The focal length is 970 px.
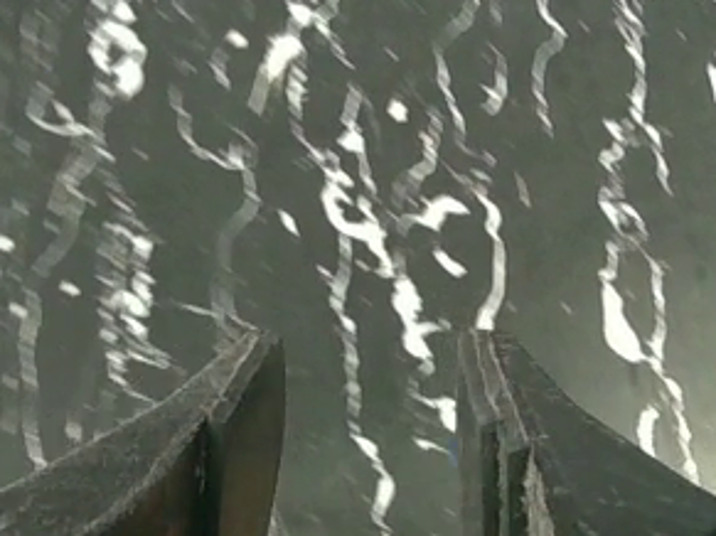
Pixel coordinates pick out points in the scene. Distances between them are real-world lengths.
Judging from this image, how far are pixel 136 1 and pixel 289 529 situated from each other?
0.26 metres

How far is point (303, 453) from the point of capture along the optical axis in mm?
336

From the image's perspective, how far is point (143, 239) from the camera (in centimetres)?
39.8

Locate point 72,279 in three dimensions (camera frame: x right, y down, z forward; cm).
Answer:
(-11.7, 0.4, 40.8)

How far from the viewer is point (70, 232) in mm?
417

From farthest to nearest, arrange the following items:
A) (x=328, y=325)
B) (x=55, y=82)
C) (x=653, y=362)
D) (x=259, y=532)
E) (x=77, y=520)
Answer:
(x=55, y=82) > (x=328, y=325) > (x=653, y=362) > (x=259, y=532) > (x=77, y=520)

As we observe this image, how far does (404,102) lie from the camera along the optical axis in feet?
1.20

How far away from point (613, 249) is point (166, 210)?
0.18m

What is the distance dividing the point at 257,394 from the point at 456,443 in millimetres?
202

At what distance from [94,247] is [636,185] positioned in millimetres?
222

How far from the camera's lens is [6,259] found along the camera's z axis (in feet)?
1.40

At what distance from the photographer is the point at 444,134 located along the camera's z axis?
1.164ft

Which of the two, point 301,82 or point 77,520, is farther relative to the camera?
point 301,82

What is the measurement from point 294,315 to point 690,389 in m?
0.14

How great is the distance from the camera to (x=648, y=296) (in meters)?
0.30

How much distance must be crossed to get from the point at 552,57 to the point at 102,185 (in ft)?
0.65

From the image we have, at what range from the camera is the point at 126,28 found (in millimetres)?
446

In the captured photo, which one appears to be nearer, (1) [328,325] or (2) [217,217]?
(1) [328,325]

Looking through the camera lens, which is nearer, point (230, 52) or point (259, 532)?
point (259, 532)

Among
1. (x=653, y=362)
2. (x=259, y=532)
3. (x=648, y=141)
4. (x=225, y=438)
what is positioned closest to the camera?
(x=225, y=438)

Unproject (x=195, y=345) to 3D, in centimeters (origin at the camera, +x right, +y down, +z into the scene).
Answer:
(-6.1, 2.9, 37.0)

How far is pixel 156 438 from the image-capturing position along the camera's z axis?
0.10m

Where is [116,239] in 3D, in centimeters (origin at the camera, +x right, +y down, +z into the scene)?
(-9.9, -1.2, 40.5)
